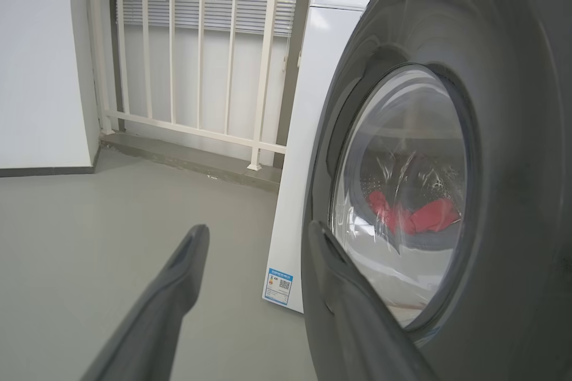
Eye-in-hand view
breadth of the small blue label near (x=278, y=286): 6.4 cm
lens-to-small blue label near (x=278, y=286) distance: 64.8 cm
